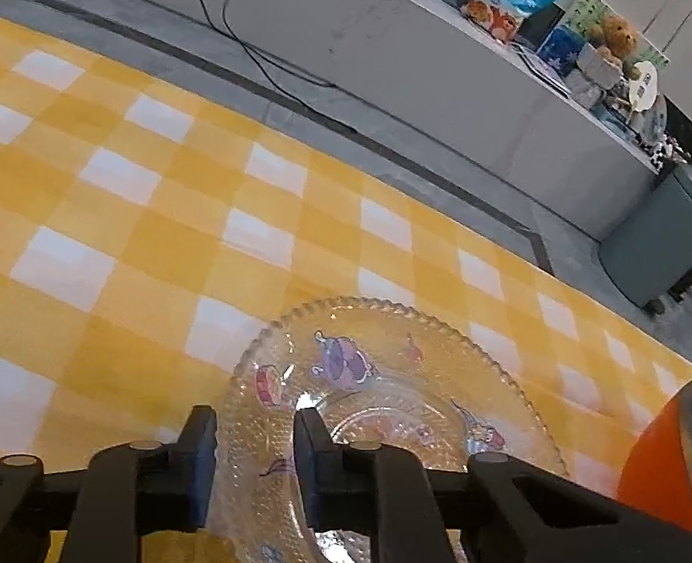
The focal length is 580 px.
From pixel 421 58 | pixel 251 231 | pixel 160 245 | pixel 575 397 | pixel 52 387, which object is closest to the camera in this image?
pixel 52 387

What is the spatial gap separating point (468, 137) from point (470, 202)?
0.767 feet

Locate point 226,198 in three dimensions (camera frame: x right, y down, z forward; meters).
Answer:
(-0.051, -0.036, 0.245)

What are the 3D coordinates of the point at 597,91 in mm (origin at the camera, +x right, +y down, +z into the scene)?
(744, -540, 1505)

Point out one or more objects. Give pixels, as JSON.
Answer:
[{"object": "clear glass plate", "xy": [383, 419]}]

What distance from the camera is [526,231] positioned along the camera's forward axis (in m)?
1.450

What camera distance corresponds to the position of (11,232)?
173mm

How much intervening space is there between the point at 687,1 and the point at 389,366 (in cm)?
183.0

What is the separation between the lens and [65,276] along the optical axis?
0.175 meters

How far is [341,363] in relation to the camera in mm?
197

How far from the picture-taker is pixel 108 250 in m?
0.192

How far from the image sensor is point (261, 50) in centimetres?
135.3

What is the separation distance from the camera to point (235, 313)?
0.205 meters

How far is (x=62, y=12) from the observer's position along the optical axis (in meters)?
1.047

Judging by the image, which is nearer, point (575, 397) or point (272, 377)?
point (272, 377)

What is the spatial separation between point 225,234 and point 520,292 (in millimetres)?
183

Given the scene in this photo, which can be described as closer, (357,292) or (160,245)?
(160,245)

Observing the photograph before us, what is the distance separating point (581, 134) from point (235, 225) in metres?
1.481
